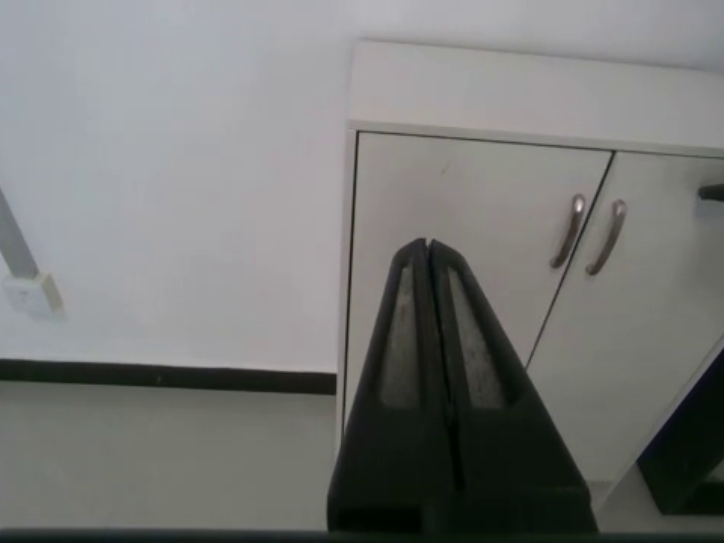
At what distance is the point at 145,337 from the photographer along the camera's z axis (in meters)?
0.679

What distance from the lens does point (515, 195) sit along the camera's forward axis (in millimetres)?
324

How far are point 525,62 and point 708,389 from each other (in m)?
0.425

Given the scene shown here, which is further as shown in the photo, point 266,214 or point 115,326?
point 115,326

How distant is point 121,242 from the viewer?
58.2 cm

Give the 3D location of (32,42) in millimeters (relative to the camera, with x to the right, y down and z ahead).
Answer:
(-289, -201, 453)

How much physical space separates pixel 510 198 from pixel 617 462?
15.47 inches

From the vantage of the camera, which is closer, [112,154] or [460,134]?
[460,134]

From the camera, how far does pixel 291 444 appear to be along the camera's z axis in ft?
2.235

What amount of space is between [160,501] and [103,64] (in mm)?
499

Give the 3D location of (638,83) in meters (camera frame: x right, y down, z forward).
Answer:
(0.229, -0.156, 0.400)

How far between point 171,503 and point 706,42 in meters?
0.764

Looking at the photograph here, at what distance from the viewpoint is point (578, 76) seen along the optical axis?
1.319 ft

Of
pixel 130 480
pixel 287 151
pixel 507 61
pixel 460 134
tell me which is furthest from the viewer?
pixel 130 480

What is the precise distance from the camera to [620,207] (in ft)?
1.075

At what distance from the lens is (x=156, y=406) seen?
0.714 m

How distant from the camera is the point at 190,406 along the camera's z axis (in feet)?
2.347

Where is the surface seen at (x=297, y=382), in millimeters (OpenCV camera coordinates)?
(-92, 161, 724)

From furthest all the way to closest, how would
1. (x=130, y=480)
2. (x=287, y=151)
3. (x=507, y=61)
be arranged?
(x=130, y=480)
(x=287, y=151)
(x=507, y=61)

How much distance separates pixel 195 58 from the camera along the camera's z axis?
45.7 cm

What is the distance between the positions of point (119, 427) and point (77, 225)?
291 mm

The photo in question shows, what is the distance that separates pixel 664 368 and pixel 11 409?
81.1 cm

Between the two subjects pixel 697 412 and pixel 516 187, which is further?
pixel 697 412
